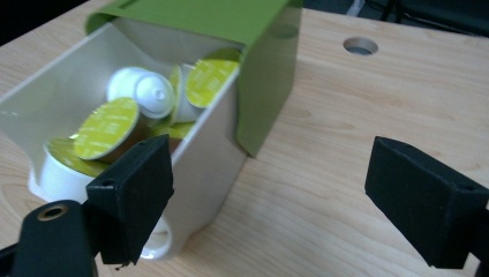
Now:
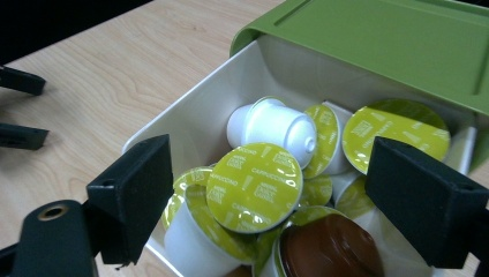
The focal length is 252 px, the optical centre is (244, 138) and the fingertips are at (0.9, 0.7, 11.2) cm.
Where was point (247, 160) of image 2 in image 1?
[105, 112]
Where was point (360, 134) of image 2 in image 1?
[195, 80]
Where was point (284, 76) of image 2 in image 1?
[153, 51]
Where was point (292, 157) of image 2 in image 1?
[134, 102]
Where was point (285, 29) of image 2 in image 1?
[131, 10]
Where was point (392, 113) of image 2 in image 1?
[215, 59]
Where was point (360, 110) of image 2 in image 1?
[198, 62]
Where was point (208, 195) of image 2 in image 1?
[75, 142]
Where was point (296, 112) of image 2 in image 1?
[149, 72]
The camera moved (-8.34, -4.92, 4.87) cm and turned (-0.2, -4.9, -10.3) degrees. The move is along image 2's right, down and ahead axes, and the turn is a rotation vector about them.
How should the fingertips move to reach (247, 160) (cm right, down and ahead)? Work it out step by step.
Match in image 1: (105, 112)
Lens distortion: small
With the camera's turn undone = (105, 112) rotated by (0.2, 4.9, 10.3) degrees = (138, 91)
Parallax in x = 138 - 247 = -109 px
Pixels from centre = 138 - 244 = -106 px
Depth = (focal length * move right - pixels from centre * move ahead) / parallax = (252 * (-8.34) - (-106) * 4.87) / (-109) = (-2101.68 - (-516.22)) / (-109) = -1585.46 / (-109) = 14.5 cm
Right of the camera = (x - centre x) * depth / focal length = (247 - 244) * 14.5 / 252 = 0.2 cm
Down from the camera = (y - centre y) * depth / focal length = (160 - 138) * 14.5 / 252 = 1.3 cm
Offset = (right, down, depth) - fingertips = (0.2, 1.3, 14.5) - (0.9, 0.7, 11.2) = (-0.7, 0.6, 3.3) cm
If I closed now, would that point be between the fingertips? no
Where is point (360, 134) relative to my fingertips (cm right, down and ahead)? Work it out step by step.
Match in image 1: (195, 80)
Lens distortion: small
With the camera's turn undone = (195, 80) rotated by (0.2, 4.9, 10.3) degrees = (228, 74)
Parallax in x = 228 - 360 = -132 px
Pixels from centre = 228 - 244 = -16 px
Depth = (focal length * move right - pixels from centre * move ahead) / parallax = (252 * (-8.34) - (-16) * 4.87) / (-132) = (-2101.68 - (-77.92)) / (-132) = -2023.76 / (-132) = 15.3 cm
Right of the camera = (x - centre x) * depth / focal length = (360 - 244) * 15.3 / 252 = 7.0 cm
Down from the camera = (y - centre y) * depth / focal length = (134 - 138) * 15.3 / 252 = -0.2 cm
Offset = (right, down, depth) - fingertips = (7.0, -0.2, 15.3) - (0.9, 0.7, 11.2) = (6.1, -0.9, 4.1) cm
If I closed now, would that point be between the fingertips? no
